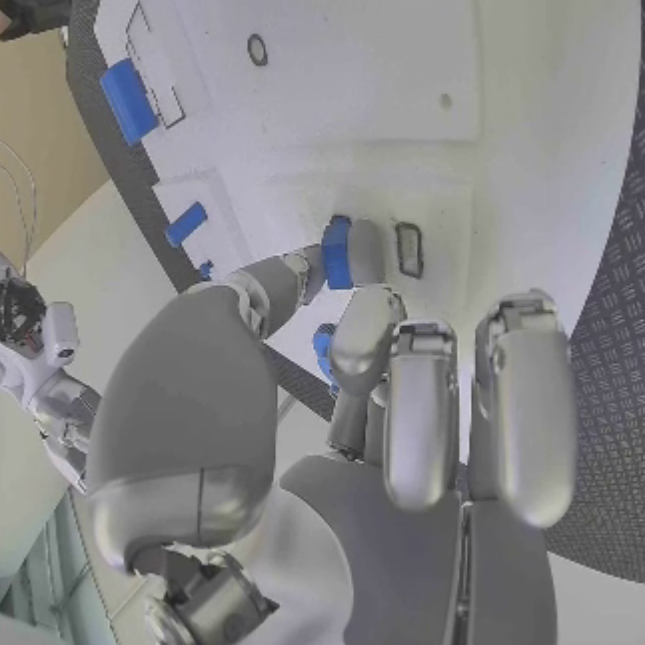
> Are the camera and the small blue peg seen at (336, 252) less than 60 millimeters apart?
No
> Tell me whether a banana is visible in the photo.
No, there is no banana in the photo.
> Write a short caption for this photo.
A grey robotic hand pinches a small blue piece over a pale surface with other blue parts nearby.
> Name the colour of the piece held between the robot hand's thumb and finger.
Blue
